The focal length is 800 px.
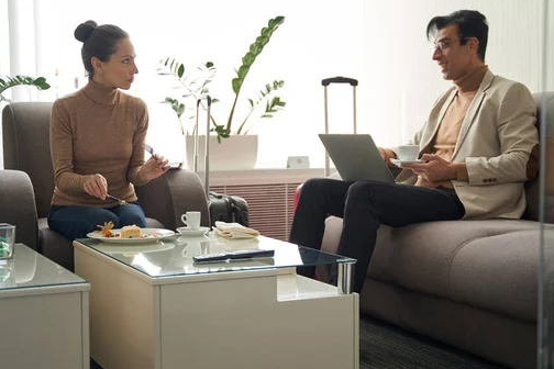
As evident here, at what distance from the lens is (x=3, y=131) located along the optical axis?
3227 mm

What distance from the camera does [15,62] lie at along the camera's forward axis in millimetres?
4003

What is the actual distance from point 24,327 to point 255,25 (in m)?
3.23

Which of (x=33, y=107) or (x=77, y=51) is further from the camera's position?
(x=77, y=51)

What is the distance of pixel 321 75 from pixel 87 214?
8.03ft

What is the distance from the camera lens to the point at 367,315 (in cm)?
312

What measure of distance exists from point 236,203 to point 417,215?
857mm

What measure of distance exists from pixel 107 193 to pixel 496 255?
1.45 m

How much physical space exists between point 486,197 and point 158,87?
2.18 m

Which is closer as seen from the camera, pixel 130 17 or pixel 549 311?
pixel 549 311

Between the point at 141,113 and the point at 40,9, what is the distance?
1.32 metres

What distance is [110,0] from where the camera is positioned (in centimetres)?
428

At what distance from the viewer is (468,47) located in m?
3.03

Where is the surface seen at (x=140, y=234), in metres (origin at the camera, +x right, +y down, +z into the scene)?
(-0.42, 0.15, 2.43)

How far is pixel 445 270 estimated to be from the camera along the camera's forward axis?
95.1 inches

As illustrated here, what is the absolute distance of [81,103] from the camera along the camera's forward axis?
2979 mm

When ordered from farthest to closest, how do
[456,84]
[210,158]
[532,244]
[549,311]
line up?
[210,158], [456,84], [532,244], [549,311]

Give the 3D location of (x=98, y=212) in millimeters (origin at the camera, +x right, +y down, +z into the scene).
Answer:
(-638, 100, 2849)

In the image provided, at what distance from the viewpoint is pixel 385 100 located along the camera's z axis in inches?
181

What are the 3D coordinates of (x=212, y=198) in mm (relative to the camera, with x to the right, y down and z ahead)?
(-272, 58, 3368)

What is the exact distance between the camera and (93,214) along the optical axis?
2827 millimetres

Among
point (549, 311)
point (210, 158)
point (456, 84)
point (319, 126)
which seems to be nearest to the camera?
point (549, 311)
